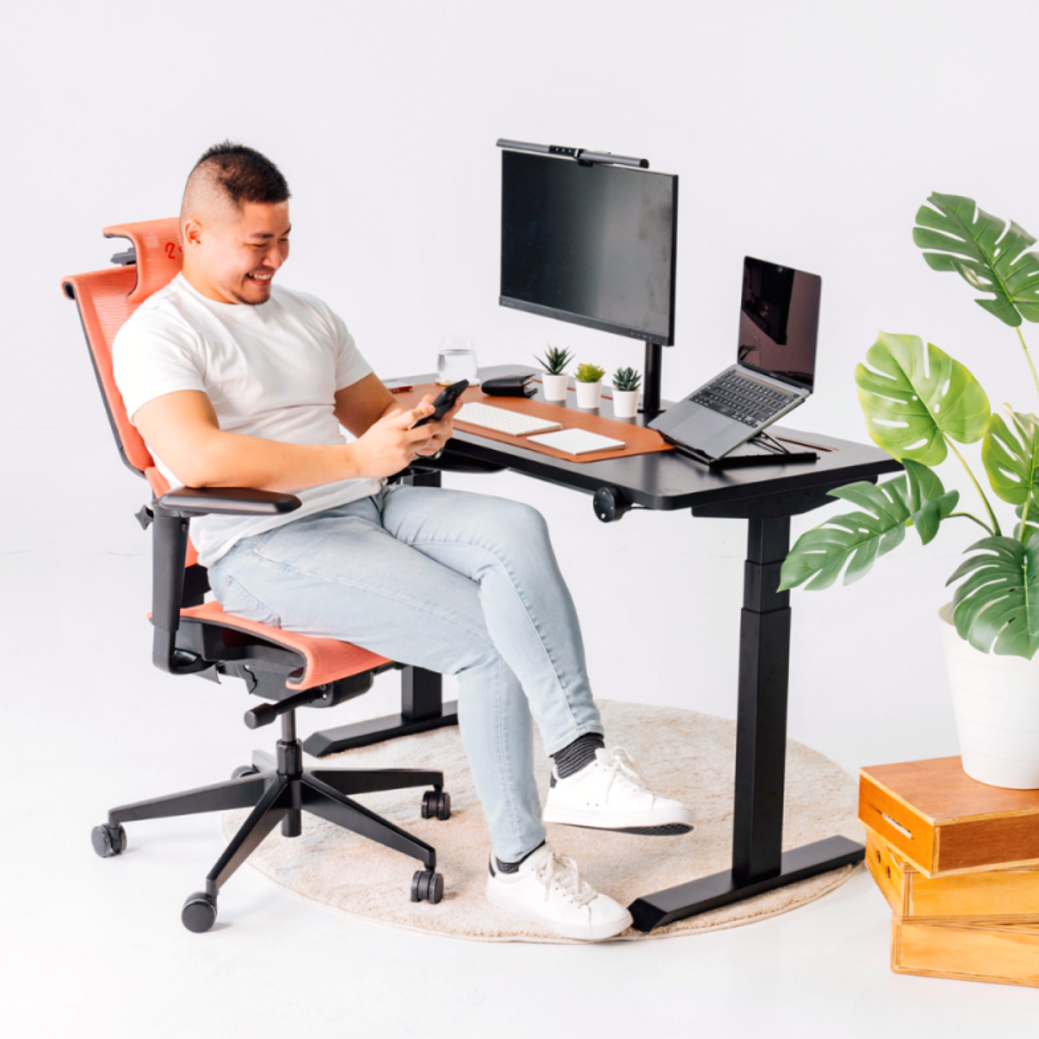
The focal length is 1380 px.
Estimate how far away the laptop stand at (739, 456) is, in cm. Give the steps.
Opposite edges: (679, 454), (810, 447)
Actual span ~ 23.1 cm
Span in pixels = sqrt((810 - 679)**2 + (454 - 447)**2) = 131 px
Depth = focal length * actual span / span in pixels = 1380 * 23.1 / 131 = 243.3 cm
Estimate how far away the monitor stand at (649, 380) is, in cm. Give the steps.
Opposite edges: (653, 341), (647, 421)
Actual span ~ 16.8 cm
Span in pixels = sqrt((653 - 647)**2 + (421 - 341)**2) = 80 px
Depth = focal length * actual span / span in pixels = 1380 * 16.8 / 80 = 289.8 cm
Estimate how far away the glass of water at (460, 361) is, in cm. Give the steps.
Opposite edges: (455, 336), (455, 381)
Actual span ~ 9.8 cm
Span in pixels = 381 - 336 = 45 px
Depth = focal length * actual span / span in pixels = 1380 * 9.8 / 45 = 300.5 cm
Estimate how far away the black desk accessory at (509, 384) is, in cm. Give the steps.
Opposite edges: (481, 383), (538, 385)
Actual span ~ 12.7 cm
Span in pixels = sqrt((538 - 481)**2 + (385 - 383)**2) = 57 px
Depth = focal length * actual span / span in pixels = 1380 * 12.7 / 57 = 307.5 cm
